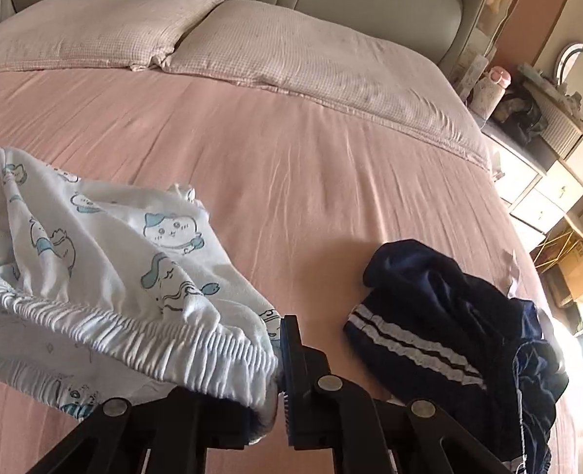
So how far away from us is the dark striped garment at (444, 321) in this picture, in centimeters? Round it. 22 centimeters
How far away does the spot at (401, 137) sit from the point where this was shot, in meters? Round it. 0.50 meters
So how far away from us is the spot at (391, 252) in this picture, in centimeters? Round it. 27 centimeters
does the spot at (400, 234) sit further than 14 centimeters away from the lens Yes
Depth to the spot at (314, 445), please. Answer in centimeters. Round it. 6 centimeters
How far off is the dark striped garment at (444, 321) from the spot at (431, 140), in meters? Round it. 0.42 meters
